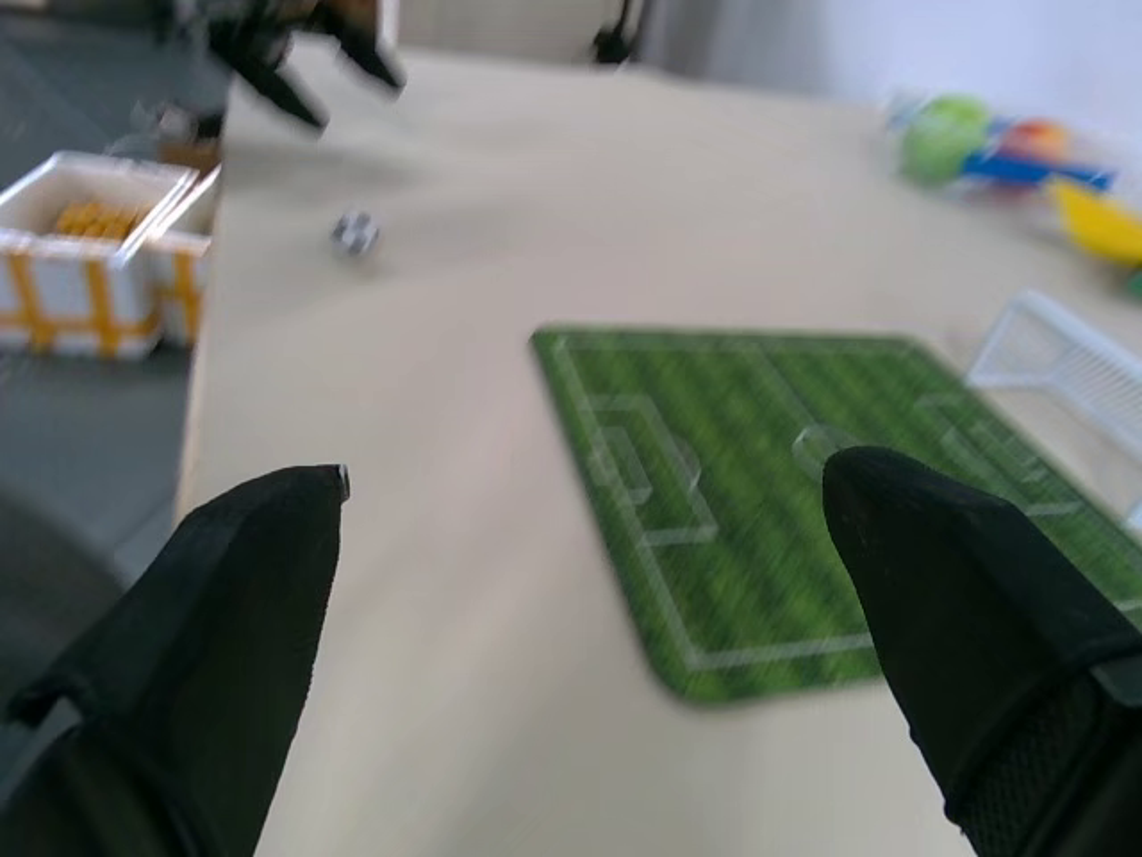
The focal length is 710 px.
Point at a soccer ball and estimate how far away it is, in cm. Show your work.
Location: (354, 236)
Edge pixels: (340, 249), (371, 217)
Size in pixels = √((371 − 340)² + (249 − 217)²) = 45 px
Actual size ≈ 2.4 cm
Distance from the camera = focal length × actual size ÷ size in pixels = 710 × 2.4 ÷ 45 = 37.9 cm
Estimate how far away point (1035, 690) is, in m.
0.061
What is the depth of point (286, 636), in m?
0.077
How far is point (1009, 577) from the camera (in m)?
0.065
